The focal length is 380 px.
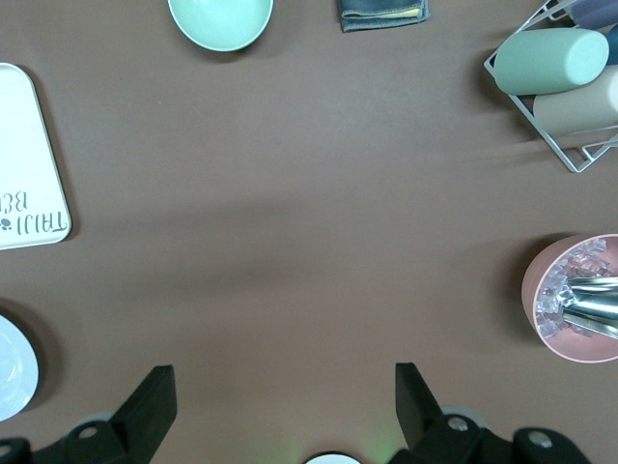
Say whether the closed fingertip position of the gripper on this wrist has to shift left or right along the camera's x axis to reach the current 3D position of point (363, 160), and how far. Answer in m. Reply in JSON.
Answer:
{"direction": "right", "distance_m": 0.091}

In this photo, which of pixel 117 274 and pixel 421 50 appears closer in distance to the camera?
pixel 421 50

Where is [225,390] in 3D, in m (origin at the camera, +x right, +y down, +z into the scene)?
(-0.151, 0.275, 0.655)

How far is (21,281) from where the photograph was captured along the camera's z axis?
2.000ft

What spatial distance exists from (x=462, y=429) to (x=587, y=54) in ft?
1.512

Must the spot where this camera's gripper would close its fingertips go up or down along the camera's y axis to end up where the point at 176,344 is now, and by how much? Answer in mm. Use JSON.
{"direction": "down", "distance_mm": 130}

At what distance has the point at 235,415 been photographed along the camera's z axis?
66.6 cm

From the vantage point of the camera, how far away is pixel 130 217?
58.9cm

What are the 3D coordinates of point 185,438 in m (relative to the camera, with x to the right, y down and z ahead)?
(-0.229, 0.374, 0.676)

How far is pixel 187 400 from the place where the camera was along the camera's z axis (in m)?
0.659

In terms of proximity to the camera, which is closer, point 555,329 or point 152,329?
point 555,329

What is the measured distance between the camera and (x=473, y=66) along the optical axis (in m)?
0.544

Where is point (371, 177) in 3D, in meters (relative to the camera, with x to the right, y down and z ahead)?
(0.092, -0.087, 0.578)

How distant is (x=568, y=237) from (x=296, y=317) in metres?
0.447

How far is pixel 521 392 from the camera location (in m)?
0.662

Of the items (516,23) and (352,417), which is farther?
(352,417)

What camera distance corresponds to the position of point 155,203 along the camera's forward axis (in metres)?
0.584

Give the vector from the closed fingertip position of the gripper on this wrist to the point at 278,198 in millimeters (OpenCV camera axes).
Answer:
(-40, -114, 420)

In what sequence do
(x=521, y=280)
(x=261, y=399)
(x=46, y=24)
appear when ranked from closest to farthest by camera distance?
(x=46, y=24)
(x=521, y=280)
(x=261, y=399)

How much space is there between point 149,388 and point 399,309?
1.780 feet

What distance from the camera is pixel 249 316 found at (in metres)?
0.626

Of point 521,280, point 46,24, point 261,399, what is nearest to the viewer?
point 46,24

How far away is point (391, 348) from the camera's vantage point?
0.640m

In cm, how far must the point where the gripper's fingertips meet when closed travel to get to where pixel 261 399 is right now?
55.4

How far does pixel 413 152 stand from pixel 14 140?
1.983 ft

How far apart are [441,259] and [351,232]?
15.6 centimetres

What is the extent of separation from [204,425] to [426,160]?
597 millimetres
